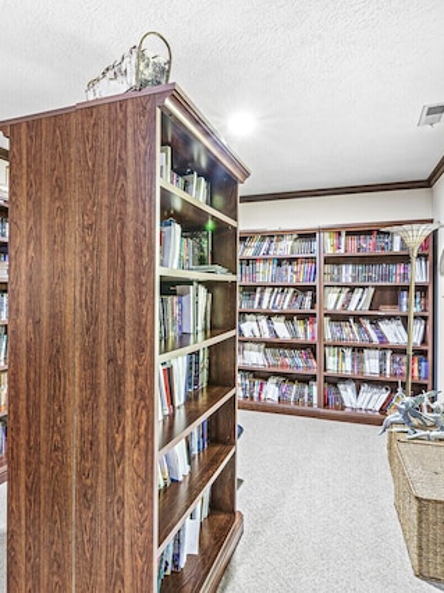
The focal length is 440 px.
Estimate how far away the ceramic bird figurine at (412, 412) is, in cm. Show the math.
Edge pixels: (381, 428), (435, 423)
Actual span ~ 32.6 cm
Span in the image = sqrt((435 - 381)**2 + (428 - 423)**2) = 54 px
Distance from the camera = focal length * actual span / span in the image = 440 * 32.6 / 54 = 265.6 cm
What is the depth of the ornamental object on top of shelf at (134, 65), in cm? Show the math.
Edge pixels: (86, 84), (172, 64)
Actual span ~ 30.4 cm
Span in the image = sqrt((172 - 86)**2 + (84 - 64)**2) = 88 px
Distance from the camera = focal length * actual span / span in the image = 440 * 30.4 / 88 = 152.0 cm
